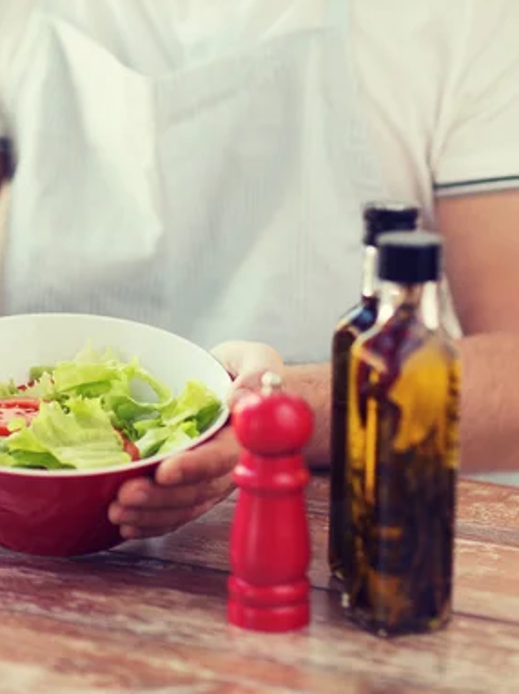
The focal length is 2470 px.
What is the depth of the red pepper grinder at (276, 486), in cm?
141.3
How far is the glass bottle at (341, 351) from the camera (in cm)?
142.0
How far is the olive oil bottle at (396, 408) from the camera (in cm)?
136.5
